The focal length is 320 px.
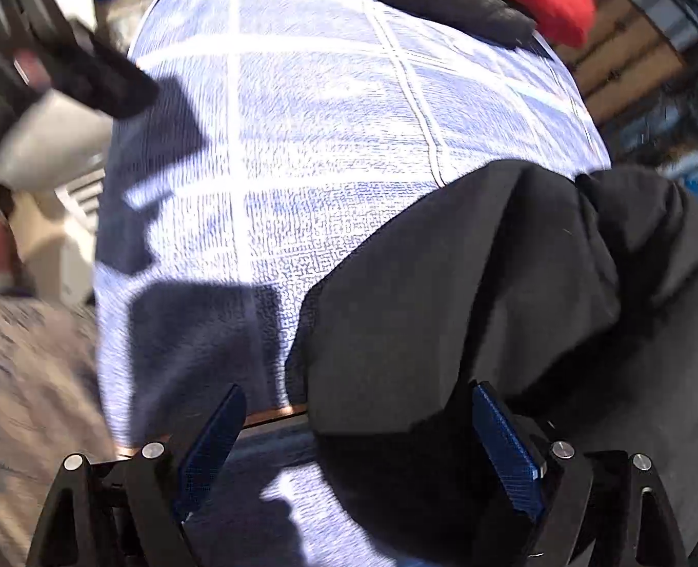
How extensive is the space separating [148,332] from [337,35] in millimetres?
251

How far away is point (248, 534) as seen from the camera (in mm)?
114

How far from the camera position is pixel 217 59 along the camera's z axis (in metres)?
0.16

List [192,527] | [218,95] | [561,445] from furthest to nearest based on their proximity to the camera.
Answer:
[218,95], [192,527], [561,445]

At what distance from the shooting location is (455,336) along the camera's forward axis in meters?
0.10

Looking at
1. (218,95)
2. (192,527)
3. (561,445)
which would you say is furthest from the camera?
(218,95)

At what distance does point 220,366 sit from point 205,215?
0.07m

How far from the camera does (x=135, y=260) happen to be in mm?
130

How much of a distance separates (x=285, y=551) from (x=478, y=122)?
13.57 inches

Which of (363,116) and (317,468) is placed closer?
(317,468)

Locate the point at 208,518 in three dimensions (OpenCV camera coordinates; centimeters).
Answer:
(-6.9, 11.2, 11.0)

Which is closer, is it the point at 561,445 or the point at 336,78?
the point at 561,445

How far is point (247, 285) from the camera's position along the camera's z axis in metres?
0.14

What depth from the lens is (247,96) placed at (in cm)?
16.1

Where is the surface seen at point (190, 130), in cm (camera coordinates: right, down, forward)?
(-9.1, -8.8, 14.9)

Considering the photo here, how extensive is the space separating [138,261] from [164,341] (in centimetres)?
4.3

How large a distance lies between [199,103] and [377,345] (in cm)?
17.3

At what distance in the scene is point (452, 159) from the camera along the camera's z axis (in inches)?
8.51

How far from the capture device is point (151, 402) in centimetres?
11.5

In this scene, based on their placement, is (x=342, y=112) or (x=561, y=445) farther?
(x=342, y=112)

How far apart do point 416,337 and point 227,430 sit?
0.07 m

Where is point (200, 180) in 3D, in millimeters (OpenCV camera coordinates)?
(-76, -54, 143)

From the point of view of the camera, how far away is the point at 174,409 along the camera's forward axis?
117 mm
